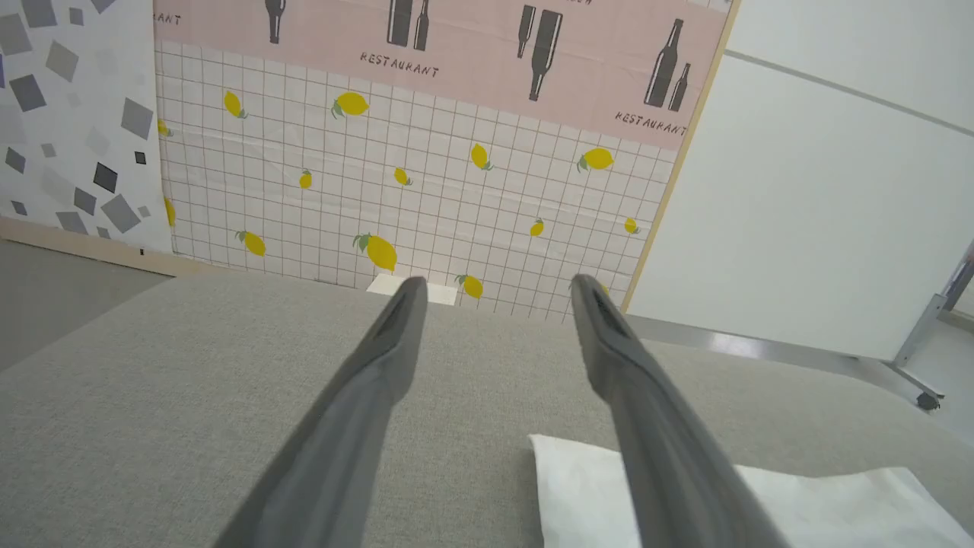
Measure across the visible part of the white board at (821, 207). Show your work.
Real size ≈ 79.5 cm
Opposite edges: (778, 340), (858, 98)
Size in the image = √((858 − 778)² + (340 − 98)²) = 255 px
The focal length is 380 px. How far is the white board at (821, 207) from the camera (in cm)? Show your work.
Distance from the camera = focal length × real size ÷ size in the image = 380 × 79.5 ÷ 255 = 118.5 cm
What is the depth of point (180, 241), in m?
1.032
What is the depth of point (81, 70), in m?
0.851
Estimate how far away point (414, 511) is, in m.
0.229
